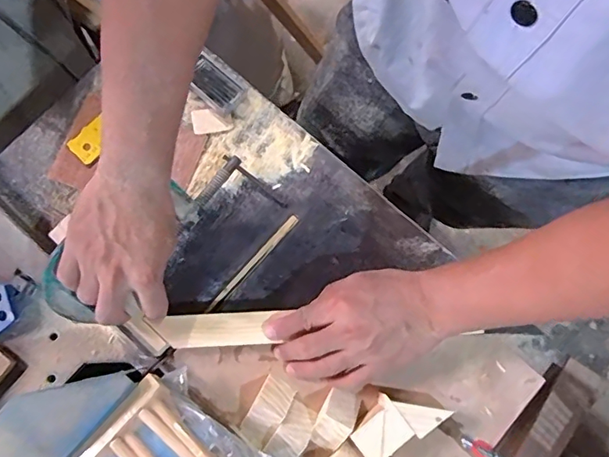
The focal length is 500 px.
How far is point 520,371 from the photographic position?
21.07 inches

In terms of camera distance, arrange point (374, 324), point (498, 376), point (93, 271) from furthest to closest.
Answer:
point (498, 376), point (374, 324), point (93, 271)

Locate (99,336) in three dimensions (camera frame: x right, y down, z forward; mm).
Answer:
(-219, 115, 521)

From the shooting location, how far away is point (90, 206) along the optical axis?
43.2 centimetres

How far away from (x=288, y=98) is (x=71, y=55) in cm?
65.6

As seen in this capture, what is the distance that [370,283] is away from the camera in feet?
1.57

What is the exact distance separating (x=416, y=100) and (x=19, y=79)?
0.63 m

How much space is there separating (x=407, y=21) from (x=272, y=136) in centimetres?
18.7

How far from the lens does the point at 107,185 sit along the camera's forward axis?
41.9 cm

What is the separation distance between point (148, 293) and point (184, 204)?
4.75 inches

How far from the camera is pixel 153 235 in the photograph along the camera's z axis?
434 millimetres

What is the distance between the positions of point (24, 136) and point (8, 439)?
335 millimetres

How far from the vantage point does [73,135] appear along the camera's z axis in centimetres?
56.4

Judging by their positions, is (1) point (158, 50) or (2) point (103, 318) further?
(2) point (103, 318)

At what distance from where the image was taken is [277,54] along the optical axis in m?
1.35

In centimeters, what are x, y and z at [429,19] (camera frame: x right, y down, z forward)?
(11.3, -18.9, 46.4)

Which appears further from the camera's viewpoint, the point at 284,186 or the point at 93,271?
the point at 284,186

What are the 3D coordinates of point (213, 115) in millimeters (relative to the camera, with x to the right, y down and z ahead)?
(-106, -130, 570)

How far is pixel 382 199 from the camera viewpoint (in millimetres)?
577

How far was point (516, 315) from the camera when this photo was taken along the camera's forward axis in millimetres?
402

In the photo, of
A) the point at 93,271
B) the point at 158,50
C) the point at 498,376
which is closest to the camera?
the point at 158,50

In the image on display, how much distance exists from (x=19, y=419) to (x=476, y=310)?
15.82 inches

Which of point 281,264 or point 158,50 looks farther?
point 281,264
